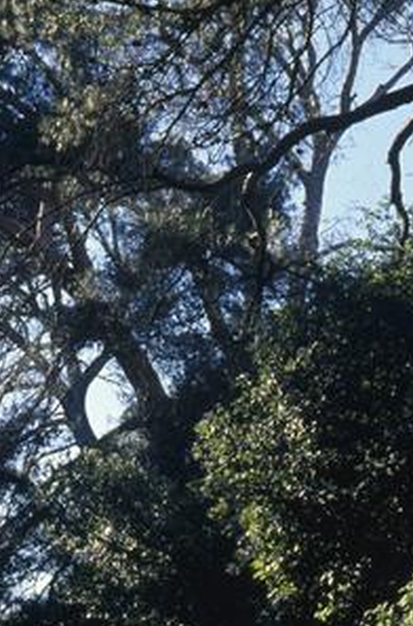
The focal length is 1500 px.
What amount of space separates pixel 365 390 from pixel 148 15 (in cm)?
459

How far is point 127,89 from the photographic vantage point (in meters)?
15.6

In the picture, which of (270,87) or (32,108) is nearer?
(270,87)

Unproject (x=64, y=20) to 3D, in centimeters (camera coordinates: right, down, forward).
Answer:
(-149, -306, 1590)

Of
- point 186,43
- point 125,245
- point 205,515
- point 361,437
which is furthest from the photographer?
point 125,245

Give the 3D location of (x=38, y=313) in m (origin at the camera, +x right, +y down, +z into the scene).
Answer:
(-2.57, 0.00, 23.04)

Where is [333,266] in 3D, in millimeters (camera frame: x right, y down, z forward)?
(1233, -447, 14621)

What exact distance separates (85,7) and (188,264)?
20.8ft

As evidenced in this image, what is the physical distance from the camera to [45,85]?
20941 millimetres

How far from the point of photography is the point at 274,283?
18420 millimetres

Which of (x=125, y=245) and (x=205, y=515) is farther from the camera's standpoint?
(x=125, y=245)

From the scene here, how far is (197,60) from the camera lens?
15327 mm

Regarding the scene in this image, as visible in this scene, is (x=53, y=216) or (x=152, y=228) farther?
(x=152, y=228)

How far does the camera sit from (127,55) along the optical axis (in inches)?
637

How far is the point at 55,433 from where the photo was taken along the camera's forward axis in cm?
2572

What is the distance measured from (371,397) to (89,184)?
16.5 feet

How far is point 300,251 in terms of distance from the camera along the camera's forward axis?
882 inches

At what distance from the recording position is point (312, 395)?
1337 cm

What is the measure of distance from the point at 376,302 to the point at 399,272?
46cm

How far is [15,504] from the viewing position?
23.9 meters

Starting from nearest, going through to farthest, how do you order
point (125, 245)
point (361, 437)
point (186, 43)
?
point (361, 437), point (186, 43), point (125, 245)

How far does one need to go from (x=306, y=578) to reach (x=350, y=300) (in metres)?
2.58

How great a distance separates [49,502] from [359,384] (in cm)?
1001
